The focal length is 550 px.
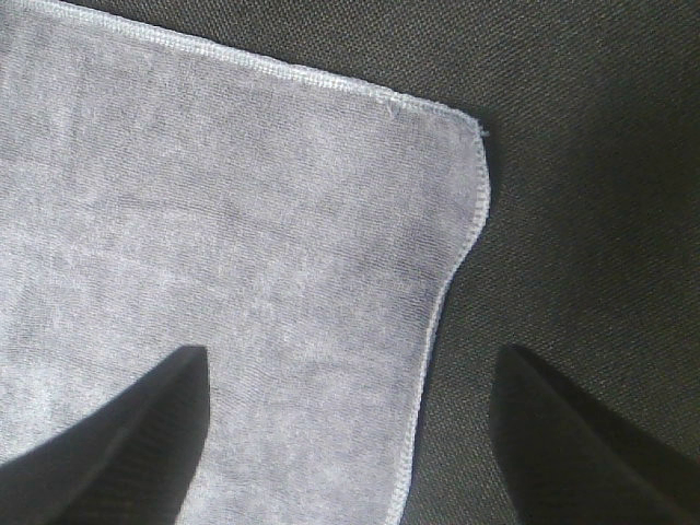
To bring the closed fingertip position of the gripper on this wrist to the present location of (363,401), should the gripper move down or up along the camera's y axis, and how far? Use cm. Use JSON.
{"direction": "down", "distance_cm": 4.0}

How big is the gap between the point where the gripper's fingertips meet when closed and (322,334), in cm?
12.5

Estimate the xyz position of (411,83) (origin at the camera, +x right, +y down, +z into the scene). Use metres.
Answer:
(0.026, -0.066, 0.228)

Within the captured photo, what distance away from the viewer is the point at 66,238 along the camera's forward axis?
0.252 meters

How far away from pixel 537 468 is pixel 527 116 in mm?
161

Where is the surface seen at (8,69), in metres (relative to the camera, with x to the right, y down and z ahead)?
(-0.153, -0.078, 0.247)

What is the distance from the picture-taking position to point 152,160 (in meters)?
0.244

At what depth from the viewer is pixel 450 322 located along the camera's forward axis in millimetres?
238

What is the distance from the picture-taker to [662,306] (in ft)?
0.750

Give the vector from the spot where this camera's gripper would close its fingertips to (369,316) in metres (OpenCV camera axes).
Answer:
(0.008, 0.001, 0.121)

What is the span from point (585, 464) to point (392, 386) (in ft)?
0.547

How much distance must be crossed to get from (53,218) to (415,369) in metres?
0.177

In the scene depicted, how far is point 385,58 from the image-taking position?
0.229 metres

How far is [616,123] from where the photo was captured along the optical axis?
22.2cm

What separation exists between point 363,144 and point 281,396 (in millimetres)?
119

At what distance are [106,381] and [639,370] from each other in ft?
0.775

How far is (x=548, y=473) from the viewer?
0.093 metres

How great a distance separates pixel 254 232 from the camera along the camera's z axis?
0.243 meters

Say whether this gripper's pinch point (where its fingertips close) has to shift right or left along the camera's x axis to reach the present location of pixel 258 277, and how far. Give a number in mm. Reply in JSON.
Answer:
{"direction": "left", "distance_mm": 41}

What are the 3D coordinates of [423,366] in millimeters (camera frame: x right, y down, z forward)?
(32, 54, 238)

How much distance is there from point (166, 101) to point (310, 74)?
6.5 centimetres

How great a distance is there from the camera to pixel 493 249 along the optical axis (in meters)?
0.232
